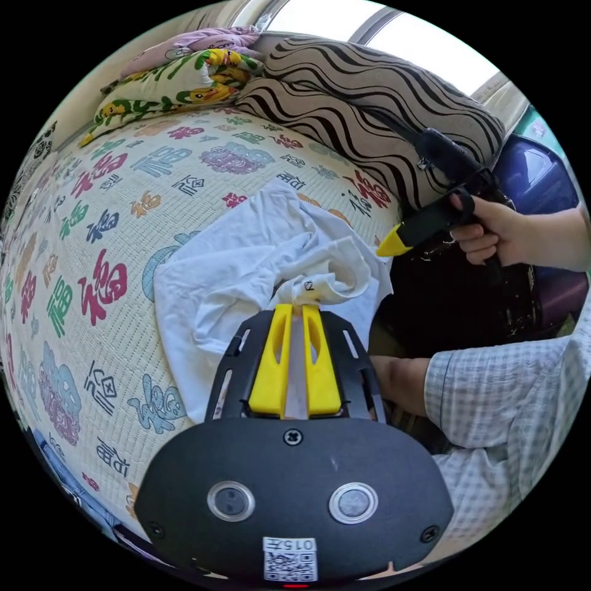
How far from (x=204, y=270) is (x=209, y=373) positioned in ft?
0.443

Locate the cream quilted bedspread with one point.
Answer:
(92, 246)

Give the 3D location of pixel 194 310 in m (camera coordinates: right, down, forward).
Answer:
(-0.135, 0.012, 0.199)

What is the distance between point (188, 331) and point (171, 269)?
0.285ft

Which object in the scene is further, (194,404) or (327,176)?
(327,176)

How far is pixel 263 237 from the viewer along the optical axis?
0.892 ft

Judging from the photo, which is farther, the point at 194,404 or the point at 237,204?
the point at 237,204

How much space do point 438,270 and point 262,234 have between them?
1.754 ft

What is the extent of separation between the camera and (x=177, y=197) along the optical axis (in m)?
0.240

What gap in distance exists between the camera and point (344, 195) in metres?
0.416

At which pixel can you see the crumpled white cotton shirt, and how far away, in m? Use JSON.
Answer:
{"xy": [258, 258], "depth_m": 0.258}

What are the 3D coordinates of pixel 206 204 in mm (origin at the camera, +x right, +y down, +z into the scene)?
(-168, -175, 258)

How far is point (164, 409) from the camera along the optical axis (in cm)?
15.5

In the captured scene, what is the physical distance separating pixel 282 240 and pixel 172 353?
0.781 ft

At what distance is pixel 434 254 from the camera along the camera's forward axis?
43.5cm

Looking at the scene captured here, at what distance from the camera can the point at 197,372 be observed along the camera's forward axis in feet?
0.597

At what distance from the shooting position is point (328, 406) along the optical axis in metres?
0.060

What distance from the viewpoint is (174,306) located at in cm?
18.7

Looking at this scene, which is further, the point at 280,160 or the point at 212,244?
the point at 280,160
